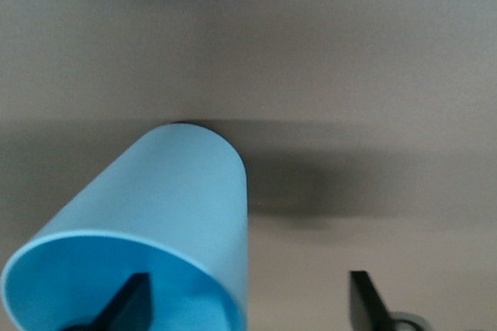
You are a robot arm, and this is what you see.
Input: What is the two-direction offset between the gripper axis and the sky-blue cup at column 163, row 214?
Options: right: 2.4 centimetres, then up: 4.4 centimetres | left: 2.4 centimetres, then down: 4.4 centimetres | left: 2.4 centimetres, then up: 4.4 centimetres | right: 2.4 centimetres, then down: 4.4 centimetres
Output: left: 2.4 centimetres, then up: 4.4 centimetres
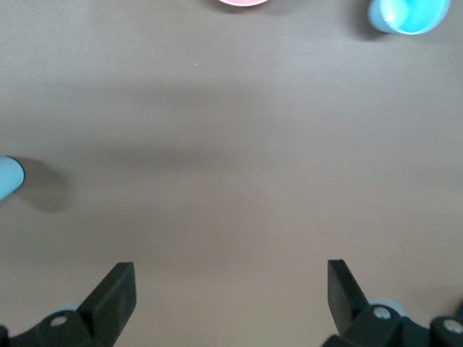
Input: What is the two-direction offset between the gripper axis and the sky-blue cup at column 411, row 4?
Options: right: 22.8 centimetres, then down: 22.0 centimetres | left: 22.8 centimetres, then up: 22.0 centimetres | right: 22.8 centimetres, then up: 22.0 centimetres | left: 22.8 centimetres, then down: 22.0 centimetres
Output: right: 22.8 centimetres, then up: 22.0 centimetres
